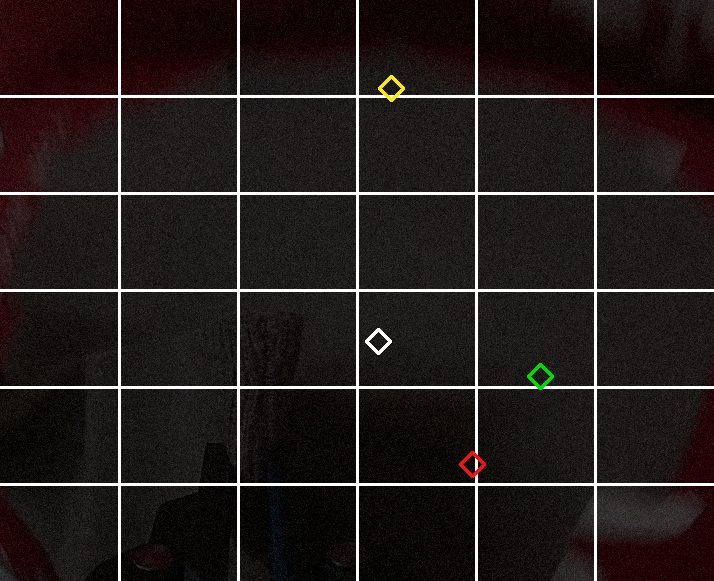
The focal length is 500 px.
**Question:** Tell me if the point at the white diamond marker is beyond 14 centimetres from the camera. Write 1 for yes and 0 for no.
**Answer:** 1

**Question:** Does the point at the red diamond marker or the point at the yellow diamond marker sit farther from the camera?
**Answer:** The point at the yellow diamond marker.

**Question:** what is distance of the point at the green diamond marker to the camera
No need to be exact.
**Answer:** 25 centimetres.

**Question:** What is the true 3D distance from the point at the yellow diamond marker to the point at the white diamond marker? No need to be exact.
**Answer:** 18 centimetres.

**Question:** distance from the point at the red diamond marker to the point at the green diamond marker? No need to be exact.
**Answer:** 6 centimetres.

